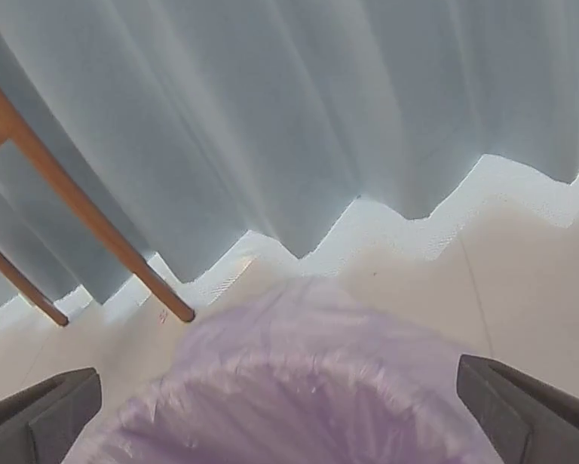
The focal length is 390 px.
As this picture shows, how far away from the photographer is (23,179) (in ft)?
1.716

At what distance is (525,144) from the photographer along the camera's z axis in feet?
1.473

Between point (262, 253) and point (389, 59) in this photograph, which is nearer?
point (389, 59)

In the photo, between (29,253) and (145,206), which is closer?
(145,206)

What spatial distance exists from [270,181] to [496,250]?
284 millimetres

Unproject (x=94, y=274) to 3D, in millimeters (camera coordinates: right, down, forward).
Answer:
(-339, 79, 643)

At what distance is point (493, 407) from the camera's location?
0.083 meters

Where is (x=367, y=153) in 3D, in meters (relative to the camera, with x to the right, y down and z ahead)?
(0.099, -0.098, 0.484)

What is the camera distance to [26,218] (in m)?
0.562

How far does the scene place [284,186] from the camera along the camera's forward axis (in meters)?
0.484

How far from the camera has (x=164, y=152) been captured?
0.525 metres

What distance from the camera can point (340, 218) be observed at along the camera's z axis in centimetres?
55.4

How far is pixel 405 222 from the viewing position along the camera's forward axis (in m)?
0.528

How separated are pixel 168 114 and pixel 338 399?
0.459 m

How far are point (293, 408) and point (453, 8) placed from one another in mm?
414

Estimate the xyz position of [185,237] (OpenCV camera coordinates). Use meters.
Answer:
(-0.157, 0.009, 0.584)

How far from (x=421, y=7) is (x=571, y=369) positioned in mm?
377

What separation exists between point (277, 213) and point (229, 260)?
0.178 m

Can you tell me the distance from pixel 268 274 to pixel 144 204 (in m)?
0.210

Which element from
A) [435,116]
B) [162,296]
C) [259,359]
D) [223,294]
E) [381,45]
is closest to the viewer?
[259,359]

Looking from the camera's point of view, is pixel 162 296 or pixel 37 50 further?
pixel 162 296

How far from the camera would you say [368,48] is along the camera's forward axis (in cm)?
34.7

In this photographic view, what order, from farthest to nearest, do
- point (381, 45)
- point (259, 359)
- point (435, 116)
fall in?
1. point (435, 116)
2. point (381, 45)
3. point (259, 359)
